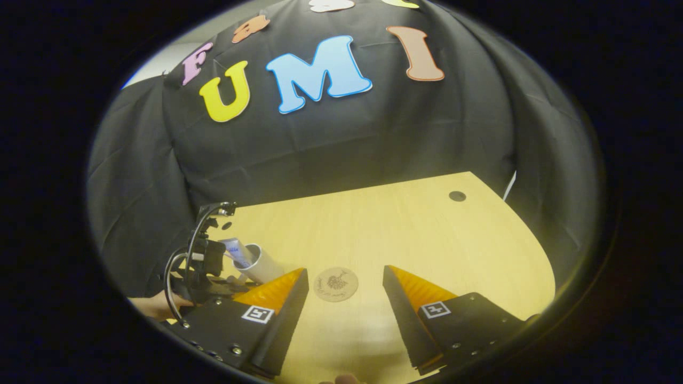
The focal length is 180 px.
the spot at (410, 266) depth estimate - 27.8 centimetres
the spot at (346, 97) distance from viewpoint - 46.8 centimetres
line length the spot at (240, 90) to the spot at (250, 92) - 6.3 centimetres
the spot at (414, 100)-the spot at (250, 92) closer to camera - the spot at (414, 100)
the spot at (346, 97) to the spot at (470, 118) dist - 44.1 centimetres
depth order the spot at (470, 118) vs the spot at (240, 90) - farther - the spot at (240, 90)
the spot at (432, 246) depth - 30.3 centimetres
